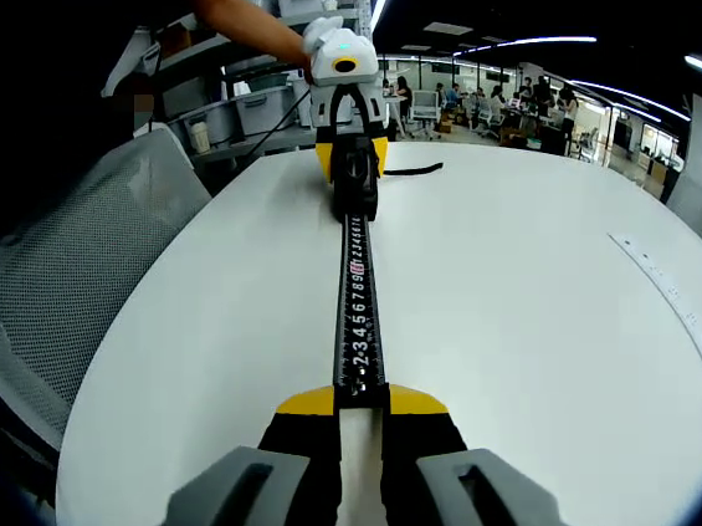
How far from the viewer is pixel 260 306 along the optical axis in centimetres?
18.3

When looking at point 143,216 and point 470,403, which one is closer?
point 470,403

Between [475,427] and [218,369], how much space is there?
5.91 inches

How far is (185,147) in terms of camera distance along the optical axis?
1.229 metres

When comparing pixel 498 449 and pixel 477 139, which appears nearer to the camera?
pixel 498 449

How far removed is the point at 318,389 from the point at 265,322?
0.286 ft

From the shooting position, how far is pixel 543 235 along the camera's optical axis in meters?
0.226

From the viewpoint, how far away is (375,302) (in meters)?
0.167

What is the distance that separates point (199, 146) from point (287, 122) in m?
0.483

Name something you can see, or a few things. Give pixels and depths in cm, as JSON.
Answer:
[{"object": "case", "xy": [352, 174], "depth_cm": 24.4}, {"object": "dark blade", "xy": [359, 310], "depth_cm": 16.1}]

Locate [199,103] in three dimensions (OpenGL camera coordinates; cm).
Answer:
(-148.8, 152.7, -188.6)

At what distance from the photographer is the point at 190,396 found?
0.123 m

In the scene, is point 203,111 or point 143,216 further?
point 203,111

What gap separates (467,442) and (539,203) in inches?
13.07

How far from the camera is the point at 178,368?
139 millimetres

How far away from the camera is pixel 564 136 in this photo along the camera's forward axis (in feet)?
10.144

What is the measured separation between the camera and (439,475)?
4.4 cm

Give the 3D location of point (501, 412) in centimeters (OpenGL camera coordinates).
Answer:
(7.7, -7.8, -10.3)
